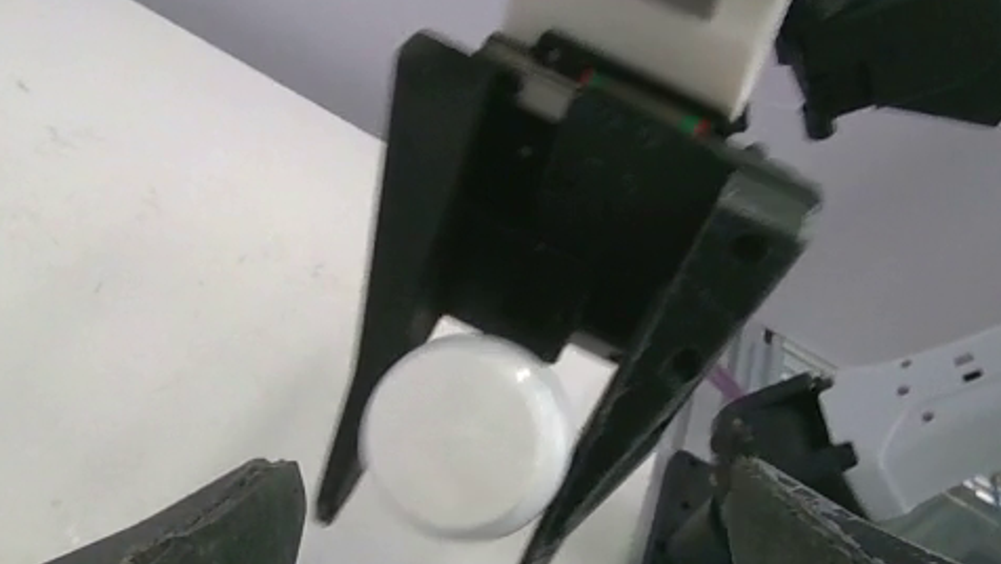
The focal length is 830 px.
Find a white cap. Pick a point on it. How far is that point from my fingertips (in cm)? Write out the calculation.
Where the fingertips would meet: pixel (510, 476), depth ≈ 14.9 cm
White cap: pixel (470, 430), depth ≈ 17.3 cm
Forward = object depth − fingertip depth = 17.3 − 14.9 = 2.4 cm
Right of the fingertips ≈ -0.8 cm
Down from the fingertips ≈ -0.7 cm
Straight-line distance = √(forward² + right² + down²) = √(2.4² + (-0.8)² + (-0.7)²) = 2.6 cm
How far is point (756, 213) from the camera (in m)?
0.170
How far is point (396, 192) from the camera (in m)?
0.193
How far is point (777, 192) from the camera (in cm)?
17.5
